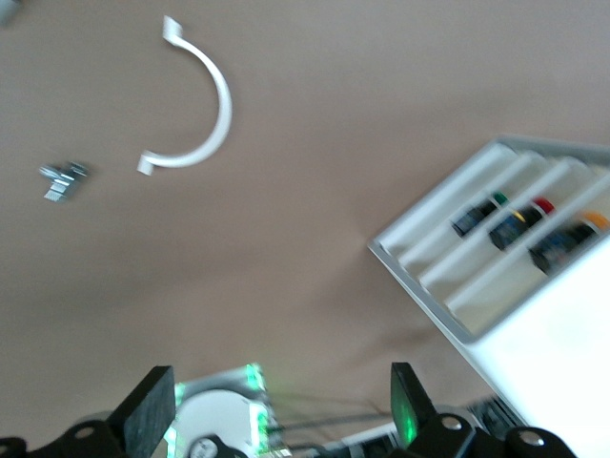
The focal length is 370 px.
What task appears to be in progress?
A gripper appears to be positioned to handle items on a surface, although the exact task is not clear.
Report the point-to-point distance between the point at [13, 260] and the small bottle seen at [593, 220]. No need to be exact. Tell me briefly.
approx 745 mm
How much deeper does the point at [200, 145] sit in the image than the small bottle seen at [593, 220]? No need to be exact. Tell me briefly.
It's 116 mm farther away.
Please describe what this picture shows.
A brownish surface holds a curved white piece, a small metallic object and a light-coloured slotted tray of dark vials with coloured caps, while black gripper fingers and a green-lit device appear along the bottom edge.
Which is farther away in this picture, the point at [27, 76] or the point at [13, 260]? Tell me briefly.
I think the point at [13, 260].
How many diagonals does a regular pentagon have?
A regular pentagon has five diagonals.
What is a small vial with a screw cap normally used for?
Storing small amounts of substances
